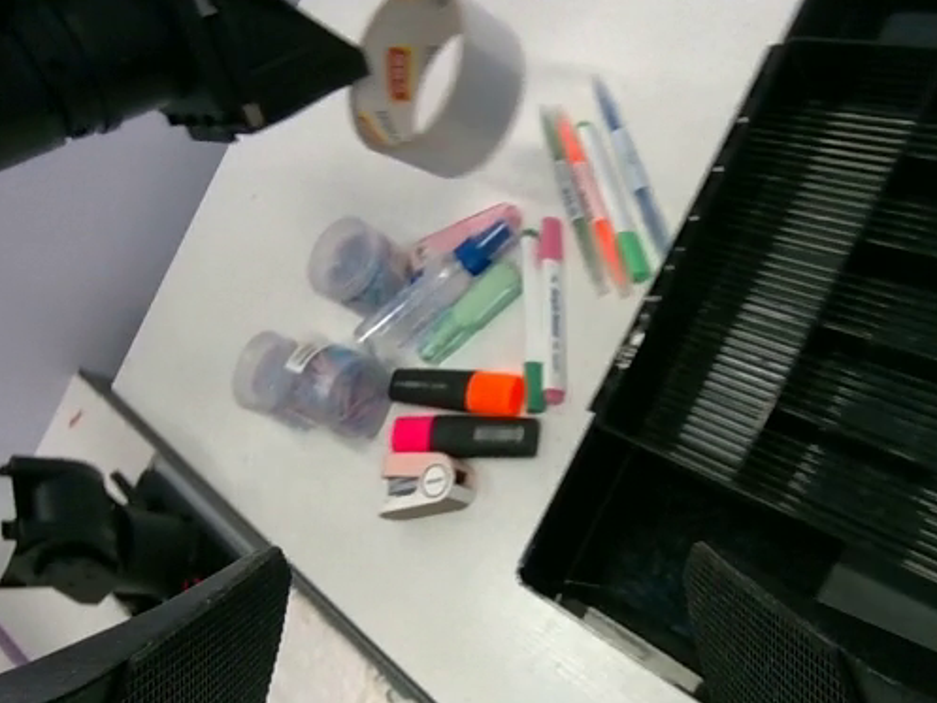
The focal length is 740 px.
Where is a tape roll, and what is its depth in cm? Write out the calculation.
Position in the image: (413, 23)
Edges: (363, 50), (518, 111)
Apparent size = √((518 − 363)² + (111 − 50)²) = 167 px
True size ≈ 8.4 cm
Distance from the camera = focal length × true size ÷ apparent size = 740 × 8.4 ÷ 167 = 37.2 cm
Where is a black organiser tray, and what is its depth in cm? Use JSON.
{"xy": [845, 376], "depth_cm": 35.2}
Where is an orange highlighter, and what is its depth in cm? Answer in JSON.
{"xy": [585, 179], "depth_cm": 46.5}
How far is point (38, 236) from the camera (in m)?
0.682
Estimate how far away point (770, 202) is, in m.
0.392
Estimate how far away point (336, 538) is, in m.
0.520
